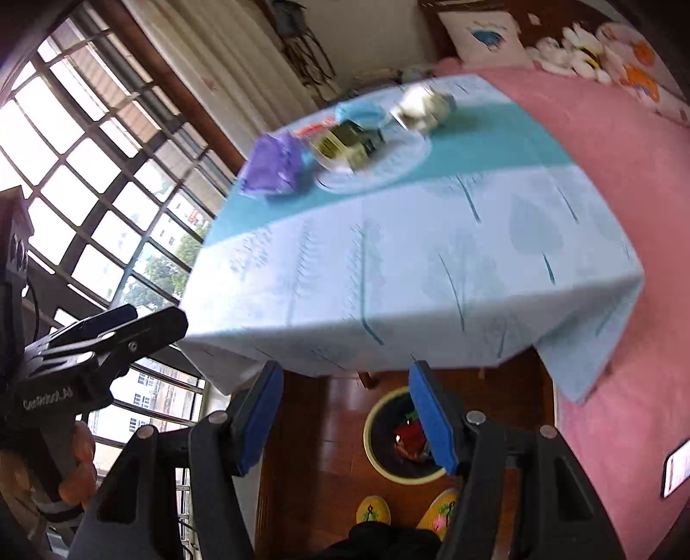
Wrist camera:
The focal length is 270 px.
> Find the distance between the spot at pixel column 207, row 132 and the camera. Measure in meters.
0.75m
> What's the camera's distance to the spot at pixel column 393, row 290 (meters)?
0.25m
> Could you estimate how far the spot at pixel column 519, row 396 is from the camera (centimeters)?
65cm
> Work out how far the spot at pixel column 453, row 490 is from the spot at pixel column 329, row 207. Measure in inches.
33in
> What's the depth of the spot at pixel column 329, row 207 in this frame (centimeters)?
35cm
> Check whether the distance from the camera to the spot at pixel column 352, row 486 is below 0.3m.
No
